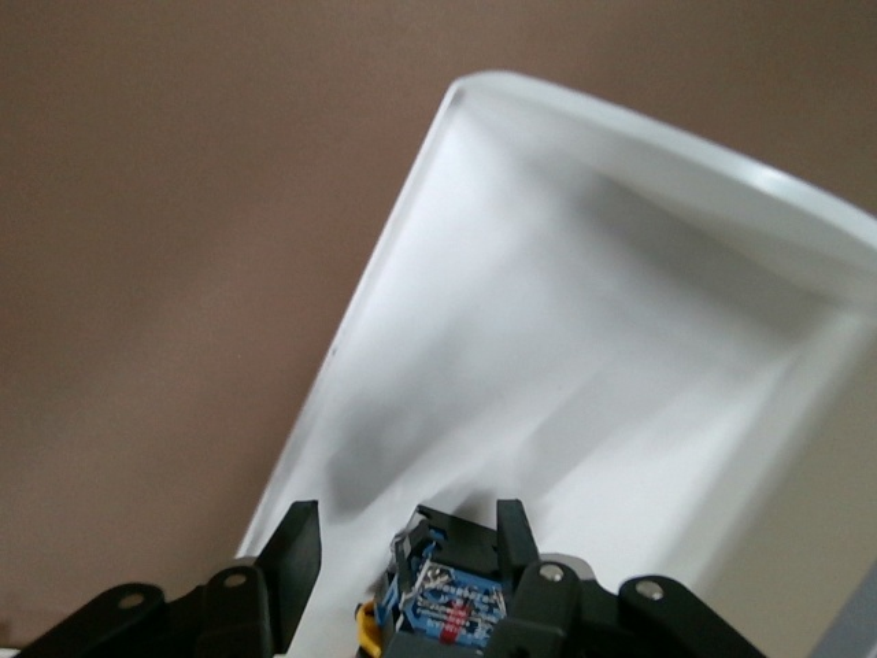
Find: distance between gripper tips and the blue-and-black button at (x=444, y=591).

2.2cm

